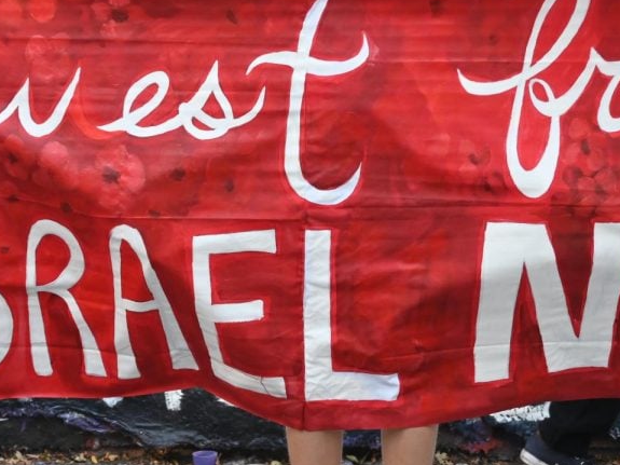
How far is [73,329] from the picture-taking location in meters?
3.89

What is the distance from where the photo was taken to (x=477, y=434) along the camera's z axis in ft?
18.3

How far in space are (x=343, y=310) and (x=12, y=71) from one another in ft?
3.30

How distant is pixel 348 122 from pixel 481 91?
13.3 inches

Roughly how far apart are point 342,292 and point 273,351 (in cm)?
22

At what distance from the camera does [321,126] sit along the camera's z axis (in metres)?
3.80

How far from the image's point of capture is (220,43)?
3820mm

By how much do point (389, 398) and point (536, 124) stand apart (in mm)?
768

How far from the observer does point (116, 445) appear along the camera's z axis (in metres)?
5.70

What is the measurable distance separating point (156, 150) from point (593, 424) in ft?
6.61

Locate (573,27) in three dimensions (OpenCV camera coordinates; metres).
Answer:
(0.65, -0.50, 3.79)

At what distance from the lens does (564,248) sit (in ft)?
12.5

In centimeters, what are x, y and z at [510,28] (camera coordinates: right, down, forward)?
(49, -50, 380)

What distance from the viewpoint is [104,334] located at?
3879mm

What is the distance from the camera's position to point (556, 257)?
12.5ft

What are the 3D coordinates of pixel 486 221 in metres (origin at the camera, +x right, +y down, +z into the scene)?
(0.44, -0.03, 3.81)

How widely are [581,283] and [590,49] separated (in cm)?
58

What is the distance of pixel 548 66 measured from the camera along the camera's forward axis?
3.80 metres
